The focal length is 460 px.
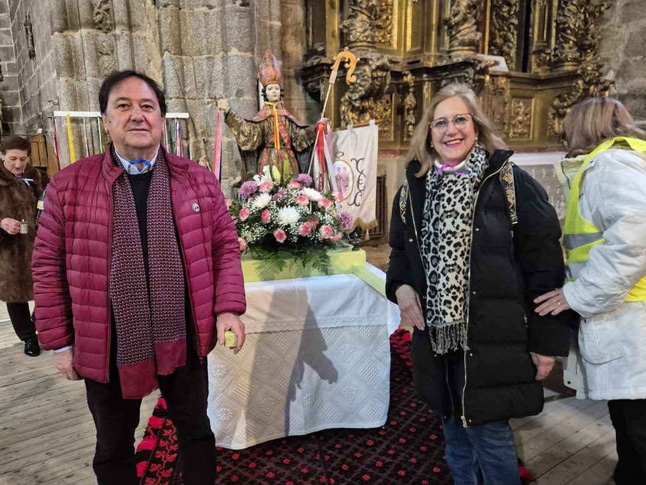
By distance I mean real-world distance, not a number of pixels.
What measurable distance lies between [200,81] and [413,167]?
3.49 metres

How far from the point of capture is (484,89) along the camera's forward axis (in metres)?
5.36

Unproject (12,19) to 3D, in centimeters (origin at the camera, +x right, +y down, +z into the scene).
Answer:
(-590, -423, 857)

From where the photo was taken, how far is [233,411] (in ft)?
8.07

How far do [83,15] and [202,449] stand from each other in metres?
4.25

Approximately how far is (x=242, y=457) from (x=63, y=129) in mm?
3625

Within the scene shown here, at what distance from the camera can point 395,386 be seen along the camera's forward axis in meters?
3.19

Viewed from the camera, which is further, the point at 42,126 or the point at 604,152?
the point at 42,126

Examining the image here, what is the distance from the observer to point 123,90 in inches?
61.1

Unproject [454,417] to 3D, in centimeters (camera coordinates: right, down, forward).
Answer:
(48, 65, 173)

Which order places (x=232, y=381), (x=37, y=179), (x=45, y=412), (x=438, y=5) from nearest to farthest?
1. (x=232, y=381)
2. (x=45, y=412)
3. (x=37, y=179)
4. (x=438, y=5)

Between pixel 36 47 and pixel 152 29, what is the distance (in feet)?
9.80

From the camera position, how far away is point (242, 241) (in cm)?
266

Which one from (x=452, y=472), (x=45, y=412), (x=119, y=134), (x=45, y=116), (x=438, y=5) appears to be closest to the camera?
(x=119, y=134)

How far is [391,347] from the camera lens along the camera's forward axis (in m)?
3.80

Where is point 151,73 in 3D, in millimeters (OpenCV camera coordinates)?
(-1718, -1695, 4569)

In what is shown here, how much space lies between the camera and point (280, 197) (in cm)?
279

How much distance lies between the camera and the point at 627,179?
1.50m

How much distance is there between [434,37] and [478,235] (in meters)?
4.08

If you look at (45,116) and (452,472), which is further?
(45,116)

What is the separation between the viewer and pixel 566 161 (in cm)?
177

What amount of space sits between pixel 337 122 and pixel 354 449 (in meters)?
3.18

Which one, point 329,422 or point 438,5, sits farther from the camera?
point 438,5
